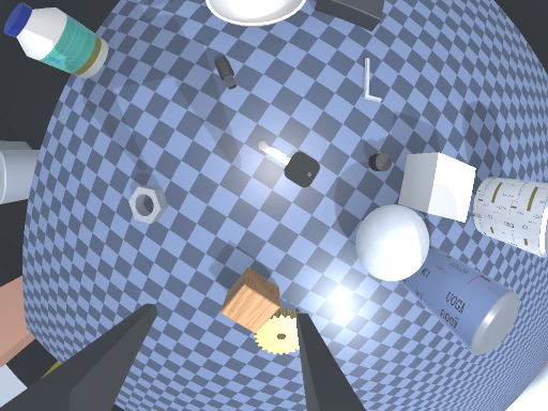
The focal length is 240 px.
How far is the block at x=252, y=301 from me, looking through this camera (cm)? Reply in plain English.
18.8 centimeters or so.
Hey, which is nearer the camera, the can at x=465, y=301 or the key at x=294, y=165? Reply in plain English.
The can is closer to the camera.
Which one is more in the foreground, the cap at x=380, y=162 or the ball at x=392, y=242? Reply in plain English.
The ball is closest.
